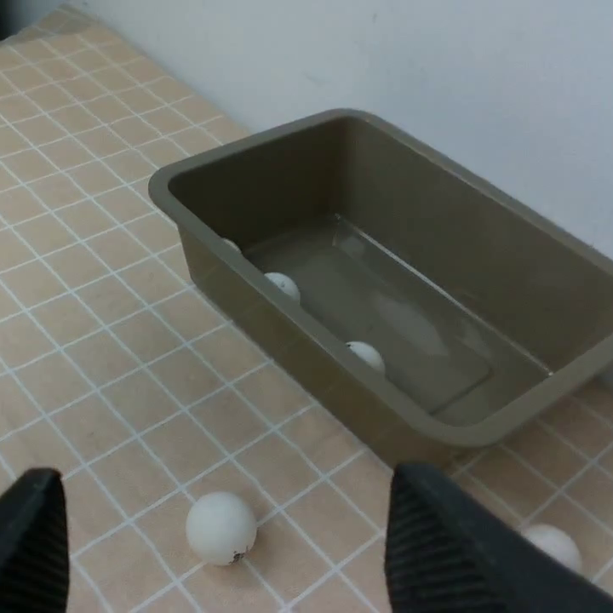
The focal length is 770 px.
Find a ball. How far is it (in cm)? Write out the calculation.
Position in the image: (220, 522)
Edges: (220, 492), (220, 564)
Span in the image = 564 - 492 = 72 px
Physical span ≈ 3.9 cm
Distance from the camera = focal length * physical span / span in the image = 770 * 3.9 / 72 = 41.7 cm
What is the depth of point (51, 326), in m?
0.566
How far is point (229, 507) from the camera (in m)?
0.428
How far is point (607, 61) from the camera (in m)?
0.480
